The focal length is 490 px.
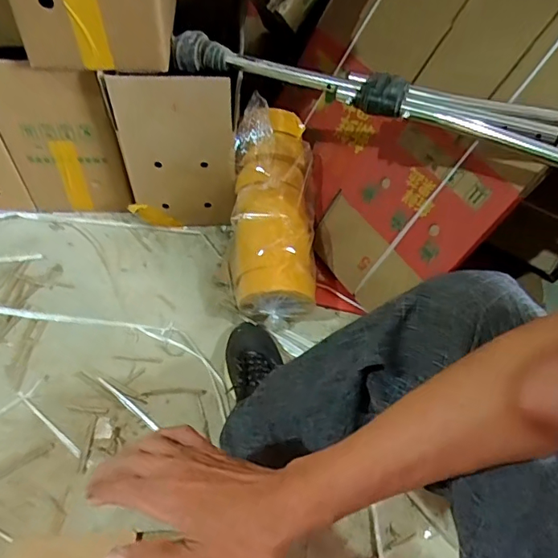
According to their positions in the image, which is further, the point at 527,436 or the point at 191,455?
the point at 191,455

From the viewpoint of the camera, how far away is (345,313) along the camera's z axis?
91.7 cm

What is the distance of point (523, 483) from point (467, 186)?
502 mm

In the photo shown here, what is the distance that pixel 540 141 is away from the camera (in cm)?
60.0

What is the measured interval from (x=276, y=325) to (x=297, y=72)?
0.42 m

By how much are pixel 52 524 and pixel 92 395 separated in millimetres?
189

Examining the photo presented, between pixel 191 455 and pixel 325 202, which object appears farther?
pixel 325 202

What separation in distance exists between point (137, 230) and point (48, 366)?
0.32 m

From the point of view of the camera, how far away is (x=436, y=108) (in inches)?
26.10

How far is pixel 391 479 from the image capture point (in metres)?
0.34

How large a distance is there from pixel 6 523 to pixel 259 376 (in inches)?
15.60

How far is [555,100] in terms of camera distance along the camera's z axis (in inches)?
28.75

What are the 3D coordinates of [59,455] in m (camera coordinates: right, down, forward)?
(-0.327, 0.263, 0.731)

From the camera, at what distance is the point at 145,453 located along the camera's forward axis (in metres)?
0.39

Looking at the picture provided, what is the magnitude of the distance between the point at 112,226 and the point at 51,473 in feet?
1.57

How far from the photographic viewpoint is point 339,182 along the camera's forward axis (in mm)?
905

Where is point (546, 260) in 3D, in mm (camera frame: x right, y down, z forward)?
(510, -35, 937)

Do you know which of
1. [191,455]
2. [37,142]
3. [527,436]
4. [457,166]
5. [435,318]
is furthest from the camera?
[37,142]

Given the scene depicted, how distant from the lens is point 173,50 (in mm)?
757

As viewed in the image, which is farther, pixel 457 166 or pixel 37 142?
pixel 37 142

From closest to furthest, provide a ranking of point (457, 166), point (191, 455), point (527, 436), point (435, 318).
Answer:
point (527, 436) → point (191, 455) → point (435, 318) → point (457, 166)

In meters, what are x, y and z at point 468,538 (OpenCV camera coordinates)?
(0.145, 0.199, 0.376)

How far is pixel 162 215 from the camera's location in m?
0.98
